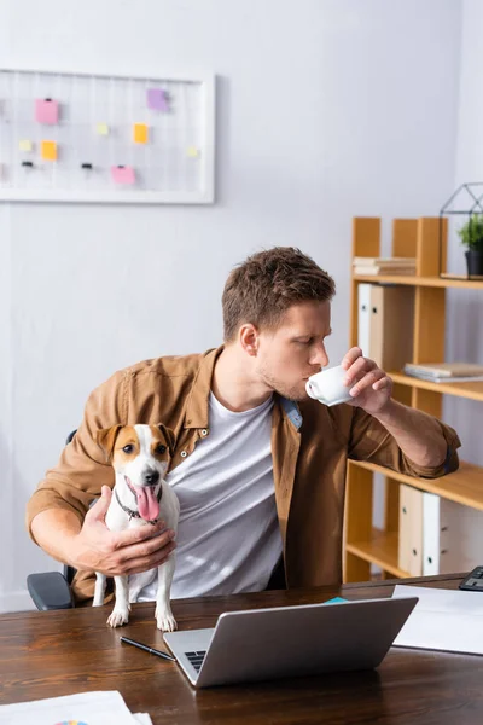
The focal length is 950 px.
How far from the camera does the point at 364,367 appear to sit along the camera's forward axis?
1.67 m

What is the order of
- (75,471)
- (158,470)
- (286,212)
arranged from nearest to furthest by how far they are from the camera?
(158,470) < (75,471) < (286,212)

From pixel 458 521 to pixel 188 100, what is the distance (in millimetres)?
1728

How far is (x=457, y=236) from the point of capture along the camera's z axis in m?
3.72

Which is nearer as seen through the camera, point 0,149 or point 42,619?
point 42,619

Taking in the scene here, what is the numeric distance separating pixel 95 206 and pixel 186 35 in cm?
69

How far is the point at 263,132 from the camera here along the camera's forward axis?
353 centimetres

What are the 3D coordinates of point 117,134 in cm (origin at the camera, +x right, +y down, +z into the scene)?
(-43, -79, 331)

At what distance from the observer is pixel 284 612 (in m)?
1.20

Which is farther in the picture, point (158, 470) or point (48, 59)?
point (48, 59)

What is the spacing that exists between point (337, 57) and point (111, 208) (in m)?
1.05

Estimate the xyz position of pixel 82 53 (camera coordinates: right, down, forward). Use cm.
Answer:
(-54, -105, 325)

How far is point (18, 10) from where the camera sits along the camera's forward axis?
3174 millimetres

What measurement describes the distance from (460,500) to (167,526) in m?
1.64

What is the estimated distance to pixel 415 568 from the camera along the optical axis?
316 cm

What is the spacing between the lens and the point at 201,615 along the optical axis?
60.0 inches

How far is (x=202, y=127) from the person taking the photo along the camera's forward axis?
3.41 metres

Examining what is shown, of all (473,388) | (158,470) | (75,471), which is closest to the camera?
(158,470)

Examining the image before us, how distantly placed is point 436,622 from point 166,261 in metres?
2.16

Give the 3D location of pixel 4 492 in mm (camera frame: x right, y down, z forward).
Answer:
(-826, 452, 3316)

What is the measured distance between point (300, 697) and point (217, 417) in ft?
2.47

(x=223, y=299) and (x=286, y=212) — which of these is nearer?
(x=223, y=299)

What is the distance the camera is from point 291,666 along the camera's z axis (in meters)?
1.29
